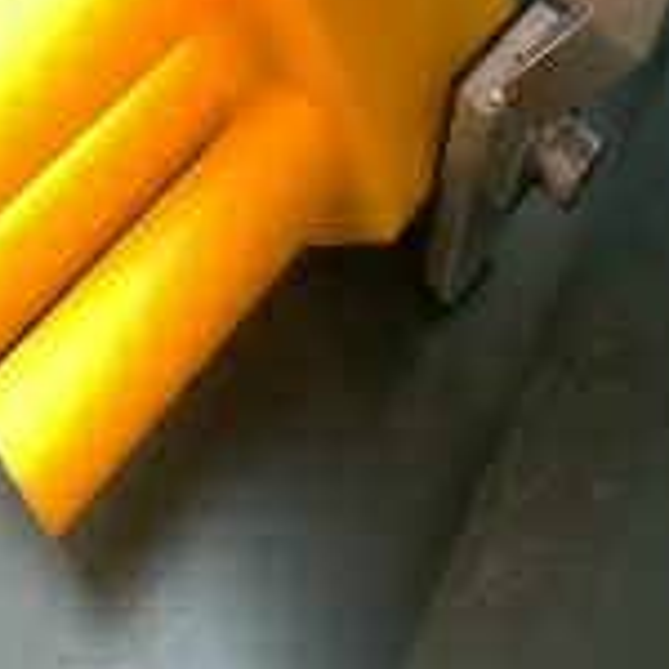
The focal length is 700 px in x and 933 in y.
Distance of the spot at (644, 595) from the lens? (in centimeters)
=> approximately 8.4 centimeters
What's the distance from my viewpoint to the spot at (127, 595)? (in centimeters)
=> approximately 11.0 centimeters
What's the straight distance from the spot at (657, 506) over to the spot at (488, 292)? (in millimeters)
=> approximately 55 millimeters
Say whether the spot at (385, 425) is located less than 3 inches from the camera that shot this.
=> no
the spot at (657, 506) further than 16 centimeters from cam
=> no
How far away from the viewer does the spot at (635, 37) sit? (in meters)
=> approximately 0.094 meters
